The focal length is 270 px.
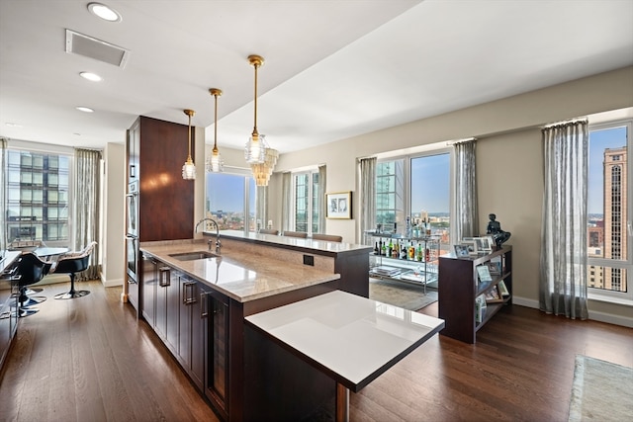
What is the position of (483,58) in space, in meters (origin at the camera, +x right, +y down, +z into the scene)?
(1.75, -1.60, 2.81)

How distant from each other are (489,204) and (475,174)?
51 centimetres

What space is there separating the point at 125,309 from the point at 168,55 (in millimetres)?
3507

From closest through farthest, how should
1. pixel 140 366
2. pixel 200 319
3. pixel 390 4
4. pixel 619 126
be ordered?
pixel 390 4
pixel 200 319
pixel 140 366
pixel 619 126

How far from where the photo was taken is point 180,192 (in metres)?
3.79

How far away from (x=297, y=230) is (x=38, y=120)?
5379 mm

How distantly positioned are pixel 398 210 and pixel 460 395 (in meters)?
3.67

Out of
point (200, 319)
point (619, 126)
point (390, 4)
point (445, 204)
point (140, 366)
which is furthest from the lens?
point (445, 204)

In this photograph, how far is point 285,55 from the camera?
2131 mm

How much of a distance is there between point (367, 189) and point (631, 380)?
13.8 feet

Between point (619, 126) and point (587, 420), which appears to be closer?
point (587, 420)

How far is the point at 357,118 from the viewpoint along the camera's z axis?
464 cm

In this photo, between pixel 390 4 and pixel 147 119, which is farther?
pixel 147 119

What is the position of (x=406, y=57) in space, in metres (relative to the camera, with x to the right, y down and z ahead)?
(0.94, -1.60, 2.78)

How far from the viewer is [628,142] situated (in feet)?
10.8

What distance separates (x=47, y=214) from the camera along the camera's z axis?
534 cm

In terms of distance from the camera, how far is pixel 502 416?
180cm

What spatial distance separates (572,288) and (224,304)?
13.9 ft

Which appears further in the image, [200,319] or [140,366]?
[140,366]

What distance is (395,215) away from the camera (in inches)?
212

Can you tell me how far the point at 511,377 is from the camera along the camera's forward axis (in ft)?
7.29

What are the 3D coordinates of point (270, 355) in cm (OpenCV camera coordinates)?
(-27, 85, 158)

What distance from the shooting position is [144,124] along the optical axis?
353cm
